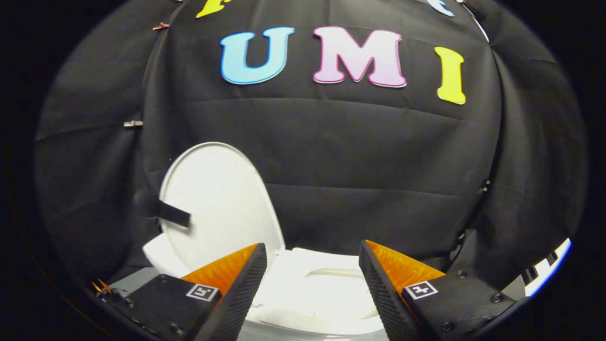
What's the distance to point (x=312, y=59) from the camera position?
Somewhere near 615 millimeters.
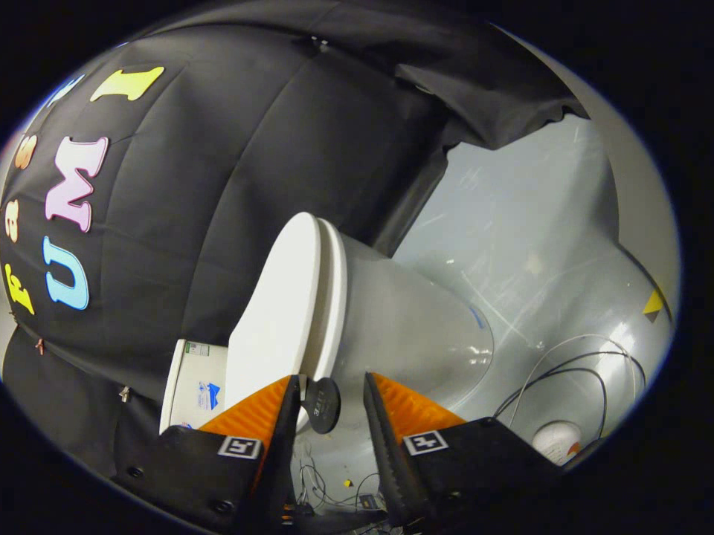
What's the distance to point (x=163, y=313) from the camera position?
Somewhere near 642 millimeters.
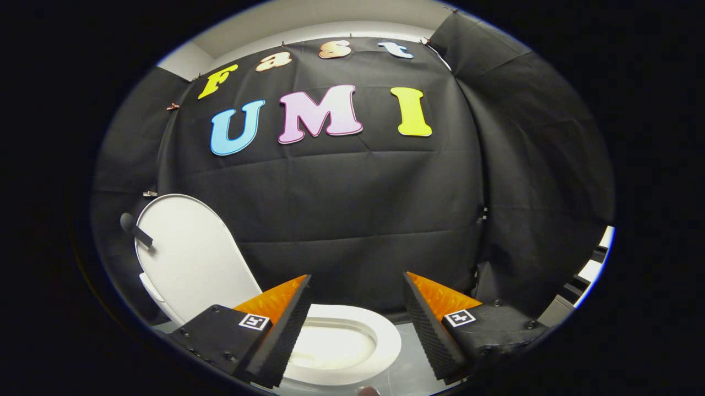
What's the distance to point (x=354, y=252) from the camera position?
Somewhere near 709 millimeters.
